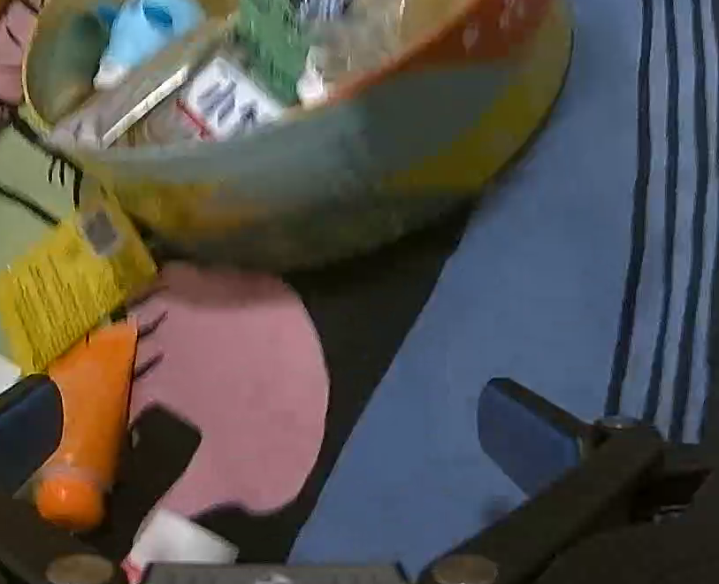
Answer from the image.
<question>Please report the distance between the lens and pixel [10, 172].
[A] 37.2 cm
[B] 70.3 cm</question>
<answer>[A]</answer>
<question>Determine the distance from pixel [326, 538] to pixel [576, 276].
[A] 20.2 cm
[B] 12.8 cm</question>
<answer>[B]</answer>
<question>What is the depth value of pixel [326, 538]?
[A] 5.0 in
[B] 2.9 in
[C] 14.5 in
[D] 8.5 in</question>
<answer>[D]</answer>
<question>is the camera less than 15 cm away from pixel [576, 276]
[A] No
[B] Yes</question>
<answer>[A]</answer>
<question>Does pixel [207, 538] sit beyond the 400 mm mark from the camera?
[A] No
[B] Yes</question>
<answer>[A]</answer>
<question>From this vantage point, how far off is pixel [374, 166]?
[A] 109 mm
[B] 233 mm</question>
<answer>[B]</answer>
